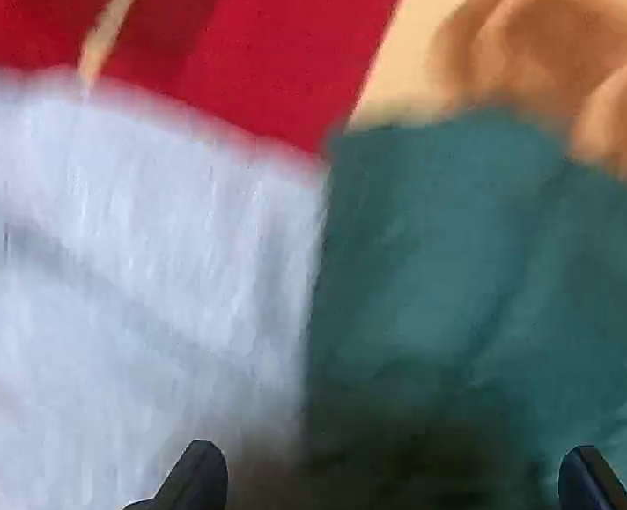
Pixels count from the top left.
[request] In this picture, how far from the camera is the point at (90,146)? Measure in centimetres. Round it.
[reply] 21 cm
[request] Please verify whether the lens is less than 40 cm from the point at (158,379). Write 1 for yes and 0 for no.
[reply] 1
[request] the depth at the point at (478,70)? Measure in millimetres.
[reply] 250 mm
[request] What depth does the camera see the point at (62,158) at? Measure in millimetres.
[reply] 206 mm
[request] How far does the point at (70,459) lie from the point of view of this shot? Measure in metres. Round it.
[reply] 0.15 m
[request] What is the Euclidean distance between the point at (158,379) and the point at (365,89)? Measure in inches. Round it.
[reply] 6 in
